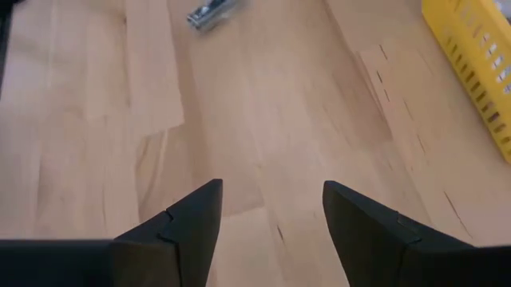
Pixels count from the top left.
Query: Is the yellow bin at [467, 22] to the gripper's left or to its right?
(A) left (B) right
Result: B
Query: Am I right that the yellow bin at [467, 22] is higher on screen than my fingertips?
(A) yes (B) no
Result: A
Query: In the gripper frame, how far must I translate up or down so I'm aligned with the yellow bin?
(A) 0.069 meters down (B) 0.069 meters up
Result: B
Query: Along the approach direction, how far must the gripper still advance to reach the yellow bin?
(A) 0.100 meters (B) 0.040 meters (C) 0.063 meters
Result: C
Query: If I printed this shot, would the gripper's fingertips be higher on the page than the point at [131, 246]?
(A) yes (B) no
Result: A
